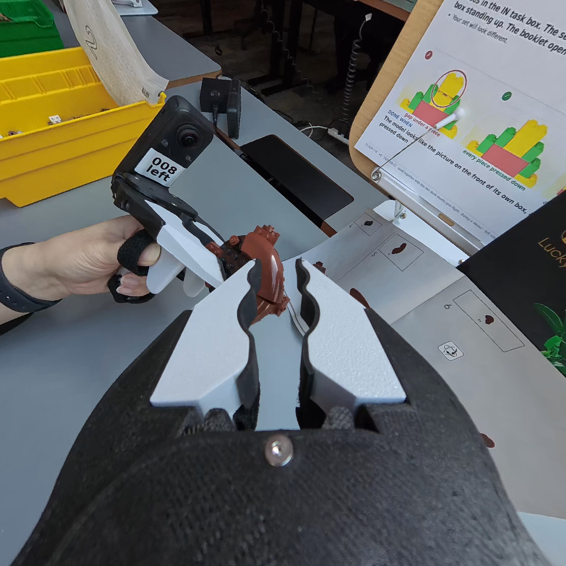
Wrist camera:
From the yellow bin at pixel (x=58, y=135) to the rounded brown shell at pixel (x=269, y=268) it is 40cm.
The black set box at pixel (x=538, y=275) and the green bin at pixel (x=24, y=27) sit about 85cm from each other.
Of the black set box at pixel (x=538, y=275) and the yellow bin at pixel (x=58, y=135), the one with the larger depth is the yellow bin.
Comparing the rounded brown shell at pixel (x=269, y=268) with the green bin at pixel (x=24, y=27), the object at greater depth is the green bin.
